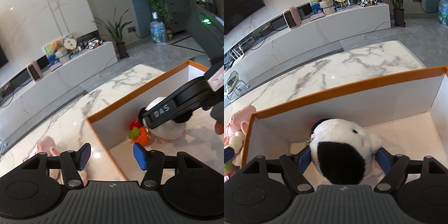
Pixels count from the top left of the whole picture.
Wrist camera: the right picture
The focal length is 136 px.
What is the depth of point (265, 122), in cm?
18.6
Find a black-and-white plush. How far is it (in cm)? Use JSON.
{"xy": [341, 150], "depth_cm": 10.4}
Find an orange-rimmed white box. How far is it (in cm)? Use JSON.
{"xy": [346, 86], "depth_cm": 15.3}
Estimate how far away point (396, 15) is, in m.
1.14
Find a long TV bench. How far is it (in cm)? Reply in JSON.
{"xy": [328, 28], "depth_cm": 113.9}
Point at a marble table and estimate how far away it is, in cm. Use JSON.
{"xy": [328, 72], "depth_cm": 35.8}
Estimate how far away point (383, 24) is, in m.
1.19
